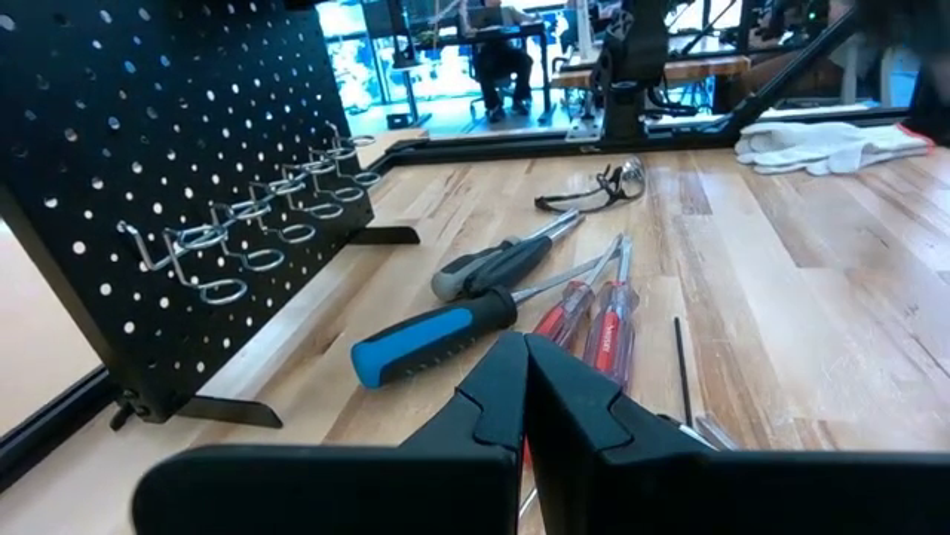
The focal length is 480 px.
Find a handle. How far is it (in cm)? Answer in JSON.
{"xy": [407, 348], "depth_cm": 32.7}
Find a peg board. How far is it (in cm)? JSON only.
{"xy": [169, 95], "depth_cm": 29.8}
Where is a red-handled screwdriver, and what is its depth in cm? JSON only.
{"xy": [609, 349], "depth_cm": 32.3}
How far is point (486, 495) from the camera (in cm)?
3.6
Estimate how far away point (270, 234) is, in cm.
37.8
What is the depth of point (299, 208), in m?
0.411
